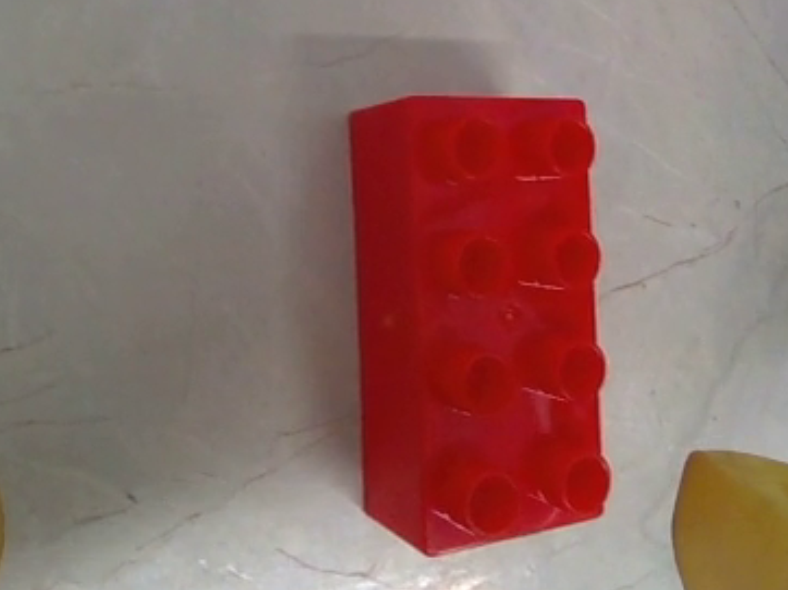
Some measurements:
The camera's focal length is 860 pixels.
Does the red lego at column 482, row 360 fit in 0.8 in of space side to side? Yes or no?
no
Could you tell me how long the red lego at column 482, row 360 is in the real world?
2.4 in
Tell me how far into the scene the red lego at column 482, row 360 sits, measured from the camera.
4.6 in
